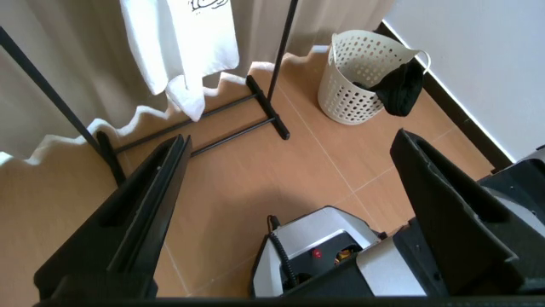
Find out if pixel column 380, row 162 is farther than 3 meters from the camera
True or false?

False

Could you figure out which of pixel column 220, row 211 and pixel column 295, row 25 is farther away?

Pixel column 295, row 25

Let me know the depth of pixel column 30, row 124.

Around 1.05 meters

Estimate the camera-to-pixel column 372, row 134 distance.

Around 1.50 meters

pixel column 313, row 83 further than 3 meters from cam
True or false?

False

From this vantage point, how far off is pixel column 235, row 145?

Around 1.35 meters

